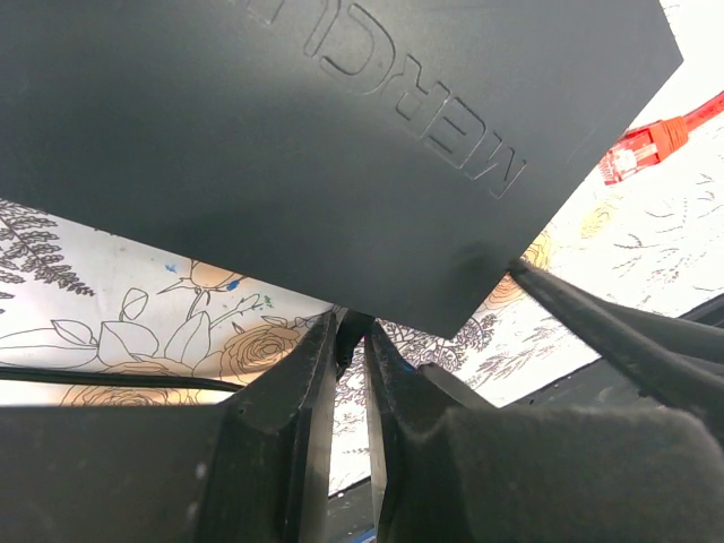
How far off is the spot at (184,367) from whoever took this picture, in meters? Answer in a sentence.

Relative to the camera, the spot at (184,367) sits at a depth of 0.134 meters.

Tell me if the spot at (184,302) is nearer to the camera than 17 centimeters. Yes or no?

Yes

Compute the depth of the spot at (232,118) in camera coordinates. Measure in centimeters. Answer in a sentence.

Along the camera's viewing axis, the spot at (232,118) is 7.6 centimeters out.

